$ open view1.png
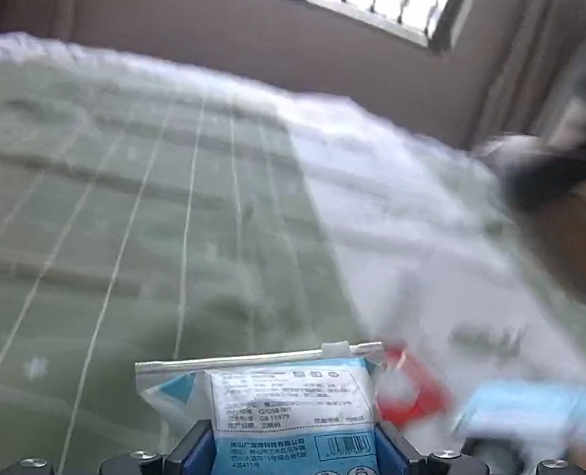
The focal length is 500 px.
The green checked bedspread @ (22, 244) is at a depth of 33.5 cm.
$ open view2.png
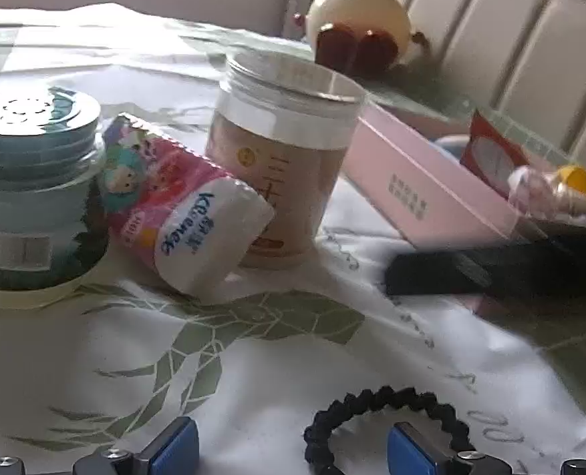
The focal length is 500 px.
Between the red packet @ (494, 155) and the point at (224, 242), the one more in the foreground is the point at (224, 242).
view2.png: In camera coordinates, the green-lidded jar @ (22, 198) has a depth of 17.1 cm.
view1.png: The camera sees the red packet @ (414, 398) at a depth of 33.3 cm.
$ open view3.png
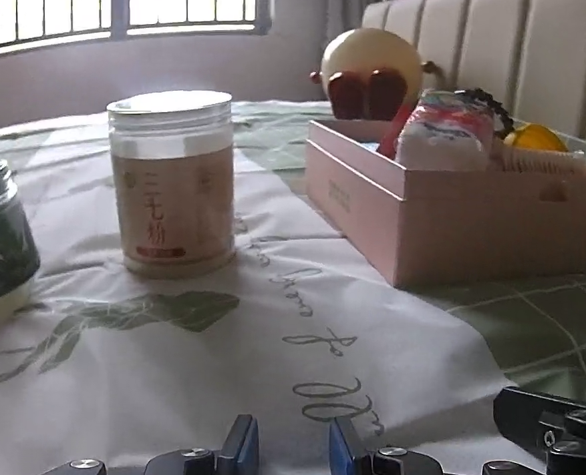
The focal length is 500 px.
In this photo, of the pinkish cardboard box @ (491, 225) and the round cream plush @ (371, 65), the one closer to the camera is the pinkish cardboard box.
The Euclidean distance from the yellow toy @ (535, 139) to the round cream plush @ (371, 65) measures 71.0 cm.
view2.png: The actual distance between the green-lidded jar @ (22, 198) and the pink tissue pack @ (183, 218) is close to 7.2 cm.
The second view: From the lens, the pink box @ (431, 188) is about 32.7 cm away.
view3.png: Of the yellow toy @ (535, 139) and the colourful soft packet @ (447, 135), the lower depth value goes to the colourful soft packet.
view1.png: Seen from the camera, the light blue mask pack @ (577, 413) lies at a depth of 27.6 cm.
